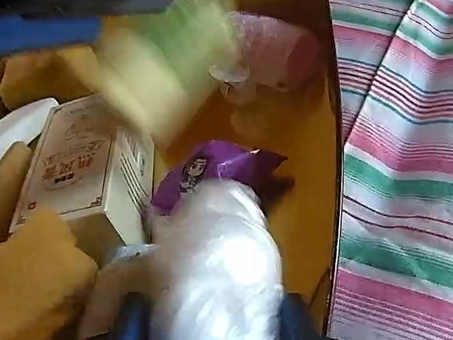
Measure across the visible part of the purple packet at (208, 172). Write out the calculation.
Real size: about 6.4 cm
Opposite edges: (157, 184), (281, 156)
Apparent size = sqrt((281 - 157)^2 + (184 - 156)^2) = 127 px
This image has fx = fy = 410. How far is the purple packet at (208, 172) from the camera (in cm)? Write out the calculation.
Distance = focal length * real size / apparent size = 410 * 6.4 / 127 = 20.7 cm
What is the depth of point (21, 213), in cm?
17.6
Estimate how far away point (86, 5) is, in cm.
10.3
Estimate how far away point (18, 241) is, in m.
0.135
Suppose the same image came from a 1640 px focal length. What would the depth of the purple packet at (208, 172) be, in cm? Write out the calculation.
Distance = focal length * real size / apparent size = 1640 * 6.4 / 127 = 82.6 cm
